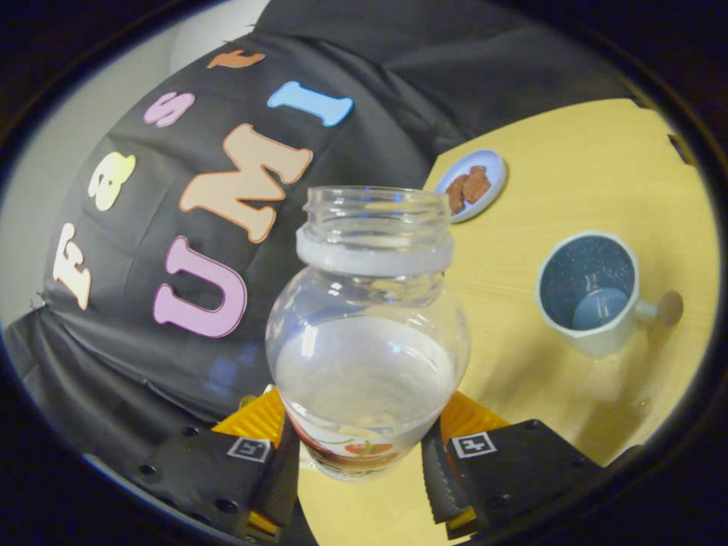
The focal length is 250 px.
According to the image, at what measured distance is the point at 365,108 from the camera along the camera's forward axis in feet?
2.282

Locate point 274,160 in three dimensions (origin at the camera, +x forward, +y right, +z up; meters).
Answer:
(0.632, -0.264, 0.385)

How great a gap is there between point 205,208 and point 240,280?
0.866ft

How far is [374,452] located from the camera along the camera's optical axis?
69 mm

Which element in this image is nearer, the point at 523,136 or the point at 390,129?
the point at 523,136

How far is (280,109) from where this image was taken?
2.048 ft

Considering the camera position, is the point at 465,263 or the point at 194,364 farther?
the point at 194,364

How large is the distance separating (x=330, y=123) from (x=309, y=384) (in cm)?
86.4

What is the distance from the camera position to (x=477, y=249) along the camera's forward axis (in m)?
0.389

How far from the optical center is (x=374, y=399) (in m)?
0.062

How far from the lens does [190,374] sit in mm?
594

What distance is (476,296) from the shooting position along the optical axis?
0.337 meters

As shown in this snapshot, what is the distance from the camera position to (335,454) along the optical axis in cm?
7.3

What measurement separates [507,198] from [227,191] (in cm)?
69.1

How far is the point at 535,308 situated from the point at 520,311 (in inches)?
0.80

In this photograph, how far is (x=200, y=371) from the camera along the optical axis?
60.8 centimetres

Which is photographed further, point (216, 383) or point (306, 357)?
point (216, 383)

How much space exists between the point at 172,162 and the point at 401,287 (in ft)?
2.856

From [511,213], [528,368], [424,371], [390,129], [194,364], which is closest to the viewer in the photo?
[424,371]

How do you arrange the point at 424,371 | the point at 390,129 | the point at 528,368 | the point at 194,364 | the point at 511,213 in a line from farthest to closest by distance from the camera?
the point at 390,129 > the point at 194,364 > the point at 511,213 > the point at 528,368 > the point at 424,371

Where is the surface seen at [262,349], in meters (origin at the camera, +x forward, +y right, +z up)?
(0.673, -0.306, -0.264)

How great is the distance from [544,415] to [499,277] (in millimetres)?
223

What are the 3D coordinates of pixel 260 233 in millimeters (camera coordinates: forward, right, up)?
(641, -286, 126)
